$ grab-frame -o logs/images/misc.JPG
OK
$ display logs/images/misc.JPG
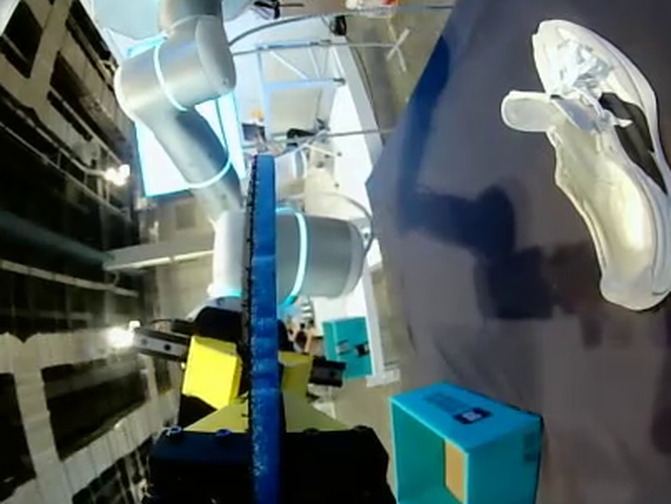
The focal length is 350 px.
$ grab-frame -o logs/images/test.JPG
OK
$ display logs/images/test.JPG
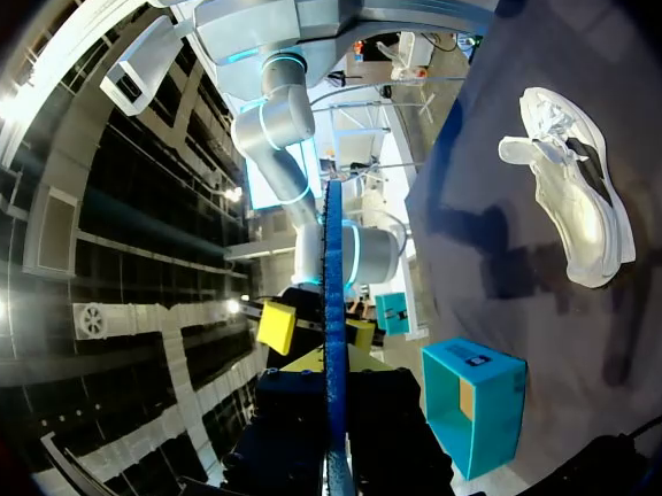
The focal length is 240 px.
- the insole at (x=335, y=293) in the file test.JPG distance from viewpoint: 0.08 m
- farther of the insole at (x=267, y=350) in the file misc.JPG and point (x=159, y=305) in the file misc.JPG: point (x=159, y=305) in the file misc.JPG
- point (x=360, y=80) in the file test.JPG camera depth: 2.52 m
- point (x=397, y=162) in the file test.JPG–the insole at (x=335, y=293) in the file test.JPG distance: 3.21 m
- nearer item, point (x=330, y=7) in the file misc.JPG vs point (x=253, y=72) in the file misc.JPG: point (x=330, y=7) in the file misc.JPG
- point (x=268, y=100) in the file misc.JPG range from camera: 3.43 m
